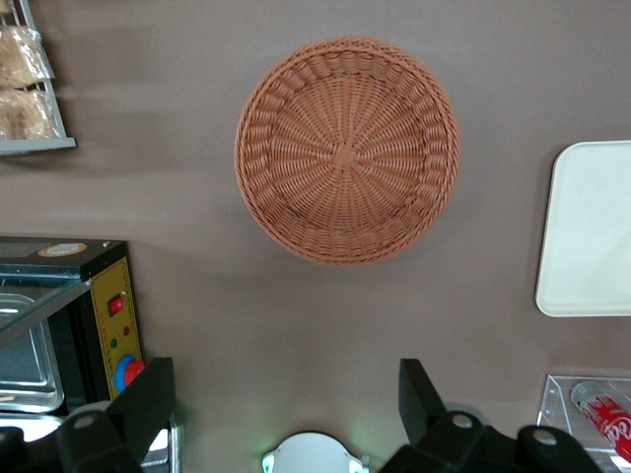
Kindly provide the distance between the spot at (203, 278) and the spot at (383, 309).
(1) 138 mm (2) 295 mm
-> (2)
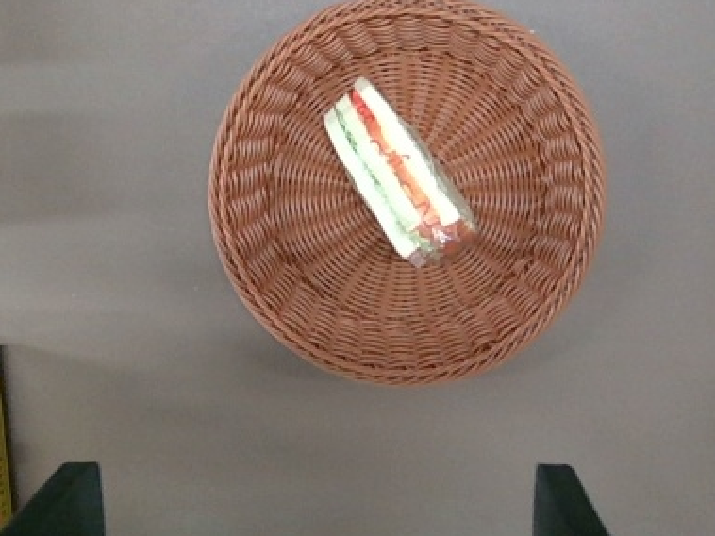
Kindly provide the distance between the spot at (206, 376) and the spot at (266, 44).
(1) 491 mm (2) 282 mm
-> (2)
